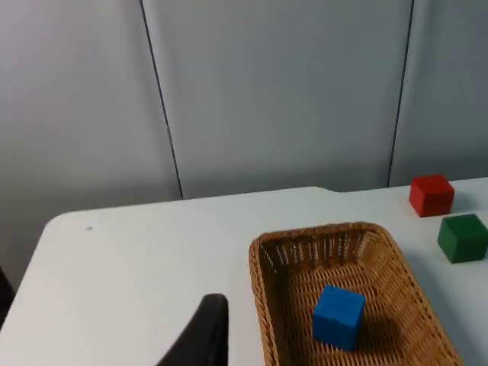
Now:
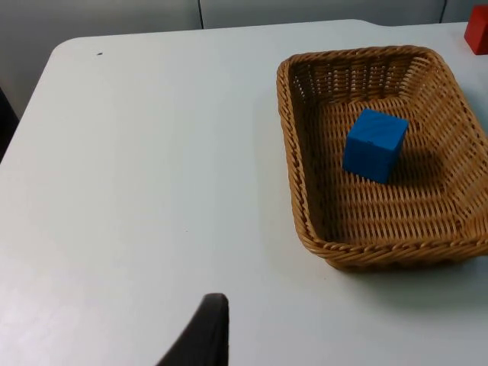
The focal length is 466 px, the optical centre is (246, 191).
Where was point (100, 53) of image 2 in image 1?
[90, 228]
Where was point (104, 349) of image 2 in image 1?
out of view
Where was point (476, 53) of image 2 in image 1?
[420, 216]
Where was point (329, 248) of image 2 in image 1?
out of view
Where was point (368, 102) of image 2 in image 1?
[330, 269]
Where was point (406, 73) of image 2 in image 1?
[360, 244]
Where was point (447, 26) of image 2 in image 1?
[393, 190]
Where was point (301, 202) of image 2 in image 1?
out of view
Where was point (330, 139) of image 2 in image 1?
[300, 307]
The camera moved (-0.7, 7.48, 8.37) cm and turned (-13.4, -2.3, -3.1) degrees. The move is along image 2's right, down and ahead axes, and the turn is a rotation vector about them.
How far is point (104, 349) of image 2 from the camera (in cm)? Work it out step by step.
Match in image 1: out of view, so can't triangulate
Depth by eye ≈ 42.5 cm
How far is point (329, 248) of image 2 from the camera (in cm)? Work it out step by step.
Match in image 1: out of view, so can't triangulate
Depth by eye ≈ 40.6 cm
